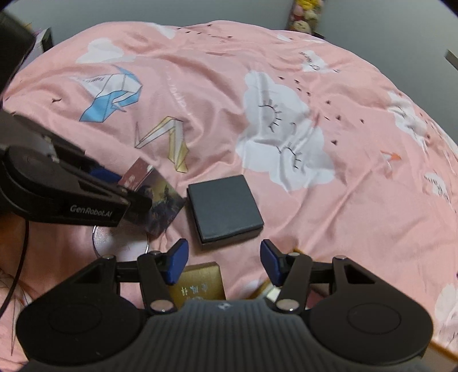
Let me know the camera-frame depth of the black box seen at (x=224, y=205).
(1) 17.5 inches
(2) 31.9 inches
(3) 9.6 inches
3
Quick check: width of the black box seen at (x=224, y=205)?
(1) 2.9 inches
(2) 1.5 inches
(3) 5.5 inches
1
